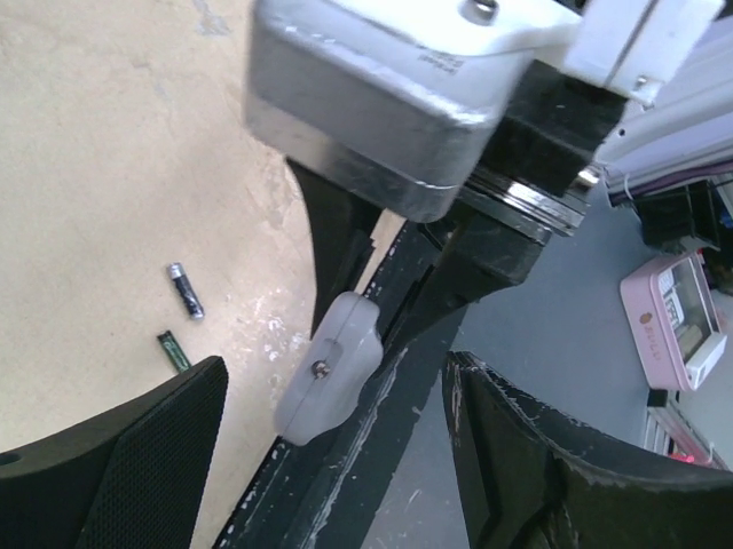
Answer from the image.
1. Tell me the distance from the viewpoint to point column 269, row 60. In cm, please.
7.7 cm
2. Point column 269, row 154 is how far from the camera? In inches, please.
16.6 in
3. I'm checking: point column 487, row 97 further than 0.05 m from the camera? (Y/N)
Y
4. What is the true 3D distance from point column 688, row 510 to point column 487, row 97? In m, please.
0.057 m
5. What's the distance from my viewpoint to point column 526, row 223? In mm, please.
131 mm
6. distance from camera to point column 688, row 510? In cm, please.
4.6 cm
